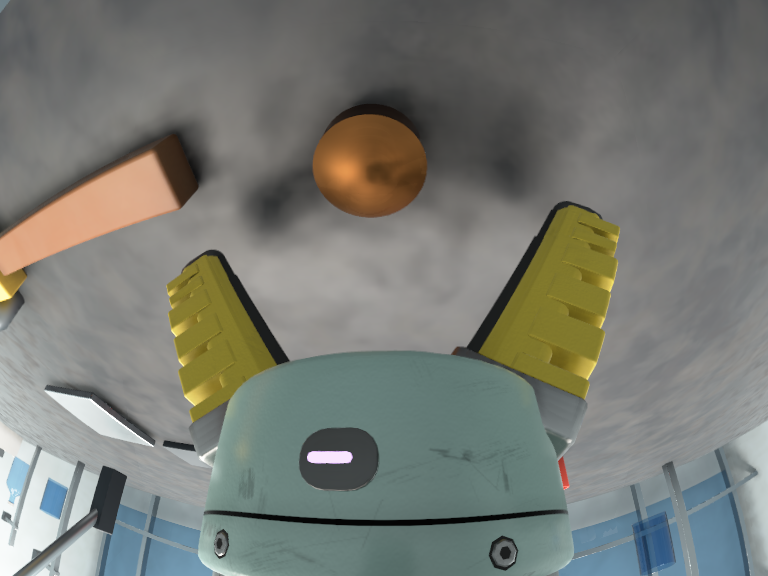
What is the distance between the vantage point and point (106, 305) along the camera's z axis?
17.1cm

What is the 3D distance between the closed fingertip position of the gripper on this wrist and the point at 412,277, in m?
0.04

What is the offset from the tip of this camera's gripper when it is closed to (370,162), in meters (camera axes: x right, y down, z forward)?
(-0.004, -0.025, -0.025)

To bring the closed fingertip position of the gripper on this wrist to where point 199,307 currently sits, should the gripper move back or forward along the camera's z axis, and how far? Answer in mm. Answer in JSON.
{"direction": "back", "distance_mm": 30}

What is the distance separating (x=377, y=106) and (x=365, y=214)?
3.6 centimetres

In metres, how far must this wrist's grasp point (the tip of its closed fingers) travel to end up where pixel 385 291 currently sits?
0.04

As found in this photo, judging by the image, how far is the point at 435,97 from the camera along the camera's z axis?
9.8cm

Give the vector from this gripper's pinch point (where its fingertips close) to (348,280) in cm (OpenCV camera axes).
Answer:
(-1.7, 0.8, 3.7)

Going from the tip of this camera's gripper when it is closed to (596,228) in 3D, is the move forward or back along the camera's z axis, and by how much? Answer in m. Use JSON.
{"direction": "back", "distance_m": 0.033}

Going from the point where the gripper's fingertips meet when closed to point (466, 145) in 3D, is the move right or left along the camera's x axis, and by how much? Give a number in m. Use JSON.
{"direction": "right", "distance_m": 0.028}

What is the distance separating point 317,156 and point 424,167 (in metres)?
0.03

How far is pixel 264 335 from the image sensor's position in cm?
8.0

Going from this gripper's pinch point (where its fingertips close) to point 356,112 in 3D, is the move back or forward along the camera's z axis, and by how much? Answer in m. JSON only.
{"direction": "back", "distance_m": 0.025}

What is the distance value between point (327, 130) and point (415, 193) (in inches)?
1.35

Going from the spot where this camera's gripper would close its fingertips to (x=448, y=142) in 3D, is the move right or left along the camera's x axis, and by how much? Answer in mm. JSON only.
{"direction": "right", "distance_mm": 22}

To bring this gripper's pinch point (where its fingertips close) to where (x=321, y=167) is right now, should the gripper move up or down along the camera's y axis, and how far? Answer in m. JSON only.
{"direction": "up", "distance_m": 0.026}

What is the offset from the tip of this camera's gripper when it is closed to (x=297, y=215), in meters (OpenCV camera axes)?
(-0.035, -0.018, 0.013)

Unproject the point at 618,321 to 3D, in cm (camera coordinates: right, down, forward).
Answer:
(14.5, 2.1, 17.5)

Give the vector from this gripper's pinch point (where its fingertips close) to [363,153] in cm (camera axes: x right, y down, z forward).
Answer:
(-0.6, -2.7, -2.7)

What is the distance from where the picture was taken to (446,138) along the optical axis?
4.27 inches
